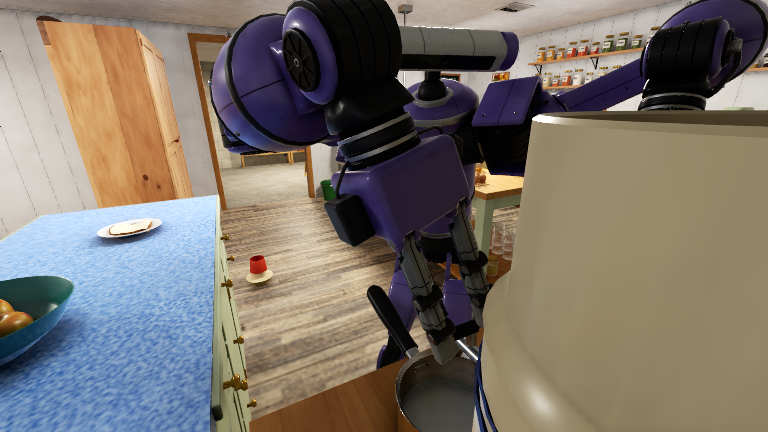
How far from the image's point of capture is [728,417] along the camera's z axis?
78mm

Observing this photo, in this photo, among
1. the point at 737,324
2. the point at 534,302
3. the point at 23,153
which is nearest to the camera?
the point at 737,324

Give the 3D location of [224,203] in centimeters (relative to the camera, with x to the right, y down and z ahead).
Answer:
(-212.4, -16.6, 414.5)

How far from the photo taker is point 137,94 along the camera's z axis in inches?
92.81

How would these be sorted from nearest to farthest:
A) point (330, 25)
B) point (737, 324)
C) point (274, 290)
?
point (737, 324) < point (330, 25) < point (274, 290)

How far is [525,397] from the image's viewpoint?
0.128 metres

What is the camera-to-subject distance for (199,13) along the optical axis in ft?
10.015

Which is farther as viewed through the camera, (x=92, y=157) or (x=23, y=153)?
(x=23, y=153)

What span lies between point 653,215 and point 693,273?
1.6 cm

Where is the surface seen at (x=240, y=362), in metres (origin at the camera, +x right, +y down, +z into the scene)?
(-0.558, 0.570, 1.211)

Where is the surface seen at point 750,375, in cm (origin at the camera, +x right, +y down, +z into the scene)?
(8.6, 3.7, 7.3)

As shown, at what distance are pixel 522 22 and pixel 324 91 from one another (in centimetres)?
423.2

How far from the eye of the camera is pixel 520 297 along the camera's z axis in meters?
0.148

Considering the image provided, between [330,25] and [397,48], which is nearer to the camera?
[330,25]

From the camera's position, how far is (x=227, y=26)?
355.9cm

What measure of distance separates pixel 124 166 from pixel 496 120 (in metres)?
2.914

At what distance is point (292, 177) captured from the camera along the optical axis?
6033 mm

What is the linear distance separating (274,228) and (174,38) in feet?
7.737

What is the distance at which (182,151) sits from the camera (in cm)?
343.8

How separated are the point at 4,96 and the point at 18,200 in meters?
1.036

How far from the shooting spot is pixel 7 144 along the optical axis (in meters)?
3.103

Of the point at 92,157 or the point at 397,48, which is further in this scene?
the point at 92,157

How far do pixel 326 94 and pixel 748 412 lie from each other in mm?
231
